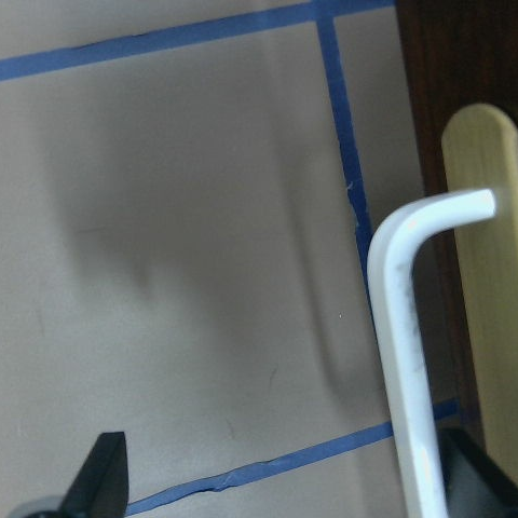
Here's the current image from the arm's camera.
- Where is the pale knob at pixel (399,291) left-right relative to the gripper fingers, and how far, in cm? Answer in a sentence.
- The lateral offset of the pale knob at pixel (399,291) from the gripper fingertips is 3.8 centimetres right.
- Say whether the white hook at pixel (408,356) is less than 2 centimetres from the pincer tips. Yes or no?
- No.
